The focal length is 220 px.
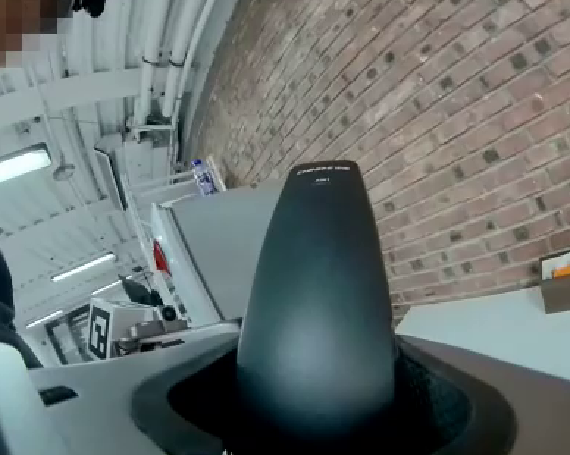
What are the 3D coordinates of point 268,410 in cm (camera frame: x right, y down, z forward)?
(-0.9, 7.4, 7.5)

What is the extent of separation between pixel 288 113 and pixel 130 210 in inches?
41.22

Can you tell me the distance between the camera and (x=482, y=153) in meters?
0.438

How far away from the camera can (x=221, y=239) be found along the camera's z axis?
31.98 inches

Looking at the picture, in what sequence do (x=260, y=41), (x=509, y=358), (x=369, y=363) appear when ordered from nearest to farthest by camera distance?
(x=369, y=363)
(x=509, y=358)
(x=260, y=41)

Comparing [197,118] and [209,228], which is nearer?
[209,228]

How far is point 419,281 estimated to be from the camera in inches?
28.09

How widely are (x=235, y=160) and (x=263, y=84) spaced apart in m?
0.568

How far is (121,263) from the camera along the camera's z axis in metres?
3.940

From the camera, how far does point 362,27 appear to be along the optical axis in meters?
0.562

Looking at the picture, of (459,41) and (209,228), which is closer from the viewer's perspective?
(459,41)

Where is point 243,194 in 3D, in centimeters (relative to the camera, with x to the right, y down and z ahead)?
(-17.6, -13.8, 92.2)

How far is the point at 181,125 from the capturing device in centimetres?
208.6

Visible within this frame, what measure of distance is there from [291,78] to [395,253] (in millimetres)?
872

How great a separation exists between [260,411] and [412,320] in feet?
2.655

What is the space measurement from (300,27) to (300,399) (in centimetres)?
113.2

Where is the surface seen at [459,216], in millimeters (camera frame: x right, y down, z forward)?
(525, -35, 541)

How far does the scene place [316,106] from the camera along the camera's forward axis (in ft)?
2.717

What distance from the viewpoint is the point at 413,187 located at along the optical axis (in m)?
0.633

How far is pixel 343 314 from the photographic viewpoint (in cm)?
9.1

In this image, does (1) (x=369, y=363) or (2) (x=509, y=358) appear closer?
(1) (x=369, y=363)

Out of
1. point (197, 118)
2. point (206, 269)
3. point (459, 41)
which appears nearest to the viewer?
point (459, 41)

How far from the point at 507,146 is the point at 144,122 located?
2.242m
